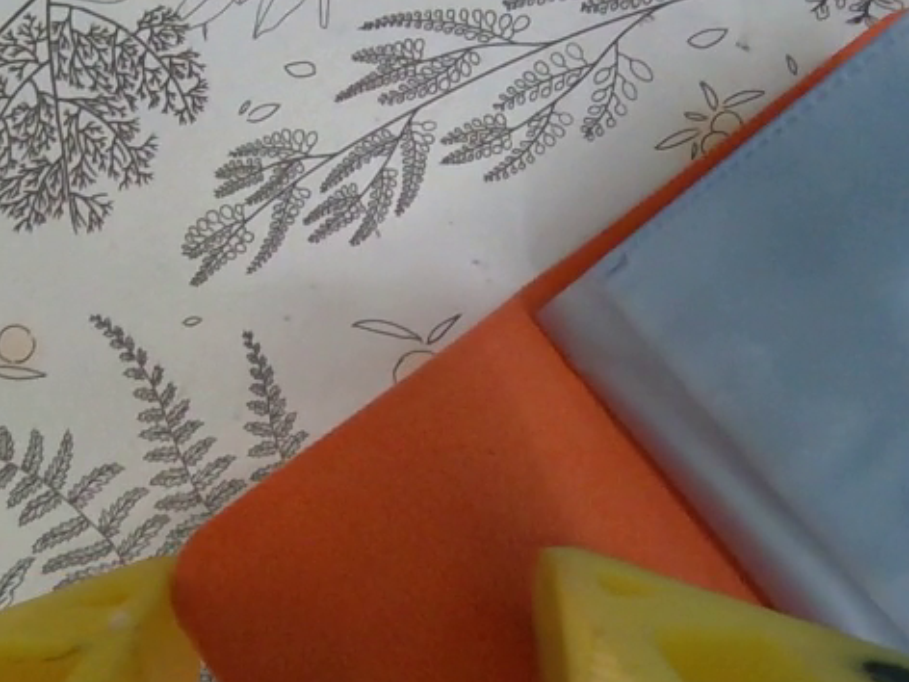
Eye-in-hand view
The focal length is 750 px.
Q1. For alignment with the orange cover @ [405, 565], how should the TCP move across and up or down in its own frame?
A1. Right 0.5 cm, up 0.0 cm.

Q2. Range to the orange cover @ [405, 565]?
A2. 9.7 cm.

